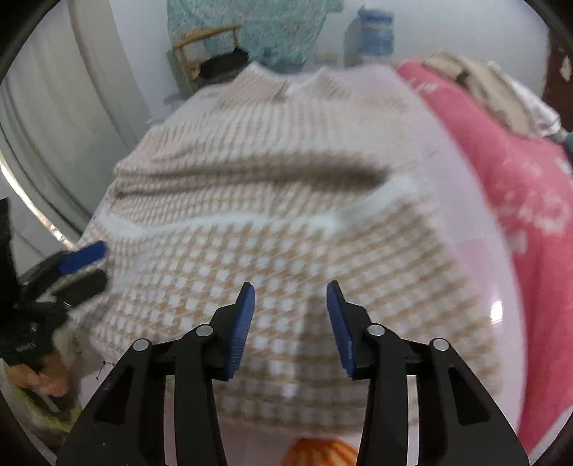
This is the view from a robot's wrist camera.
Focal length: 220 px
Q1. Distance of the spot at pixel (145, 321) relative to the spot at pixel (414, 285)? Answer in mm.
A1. ~181 millimeters

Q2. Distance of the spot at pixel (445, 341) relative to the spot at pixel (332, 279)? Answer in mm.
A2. ~80 millimeters

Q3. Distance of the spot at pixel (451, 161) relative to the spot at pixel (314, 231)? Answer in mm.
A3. ~184 millimeters

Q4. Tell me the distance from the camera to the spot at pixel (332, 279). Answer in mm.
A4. ~133 millimeters

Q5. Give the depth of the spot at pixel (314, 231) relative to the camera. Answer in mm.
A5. ~147 millimeters

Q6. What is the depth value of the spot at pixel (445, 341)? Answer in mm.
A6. ~61 millimeters

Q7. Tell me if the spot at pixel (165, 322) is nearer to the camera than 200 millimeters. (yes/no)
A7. yes

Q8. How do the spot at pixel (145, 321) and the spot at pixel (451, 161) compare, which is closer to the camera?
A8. the spot at pixel (145, 321)

